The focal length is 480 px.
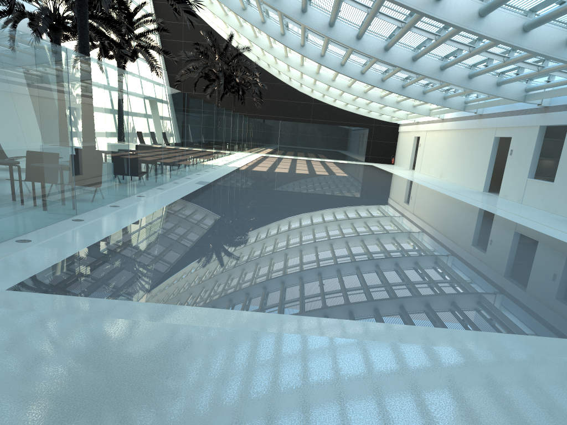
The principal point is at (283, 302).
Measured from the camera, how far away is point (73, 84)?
796 centimetres

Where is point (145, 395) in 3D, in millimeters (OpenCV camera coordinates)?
(-881, 594, 3078)

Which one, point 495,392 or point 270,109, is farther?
point 270,109

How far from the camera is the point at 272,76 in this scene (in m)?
38.4

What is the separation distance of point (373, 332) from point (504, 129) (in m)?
18.2

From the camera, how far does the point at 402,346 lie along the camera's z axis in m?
4.16

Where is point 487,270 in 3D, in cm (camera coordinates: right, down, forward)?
(308, -48, 729)

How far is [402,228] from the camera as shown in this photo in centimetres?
1026

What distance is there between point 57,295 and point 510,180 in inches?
702

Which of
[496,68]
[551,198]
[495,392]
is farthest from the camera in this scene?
[551,198]

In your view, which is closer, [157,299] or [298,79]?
[157,299]

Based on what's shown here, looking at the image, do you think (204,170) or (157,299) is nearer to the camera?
(157,299)

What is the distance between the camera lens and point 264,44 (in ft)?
86.5

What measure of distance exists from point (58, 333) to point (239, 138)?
28935 mm

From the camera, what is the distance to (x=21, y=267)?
553cm

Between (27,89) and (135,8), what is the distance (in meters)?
16.4

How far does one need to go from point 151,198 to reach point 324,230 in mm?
4430

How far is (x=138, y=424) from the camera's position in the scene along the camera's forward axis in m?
2.78

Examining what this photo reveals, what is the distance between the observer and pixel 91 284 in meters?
5.19

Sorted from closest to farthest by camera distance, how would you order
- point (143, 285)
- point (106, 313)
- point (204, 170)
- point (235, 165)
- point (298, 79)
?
1. point (106, 313)
2. point (143, 285)
3. point (204, 170)
4. point (235, 165)
5. point (298, 79)

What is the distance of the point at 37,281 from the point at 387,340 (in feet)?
12.0

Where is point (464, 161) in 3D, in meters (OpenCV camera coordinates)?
(8.81, -6.82, 23.44)

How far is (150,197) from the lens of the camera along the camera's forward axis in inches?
447
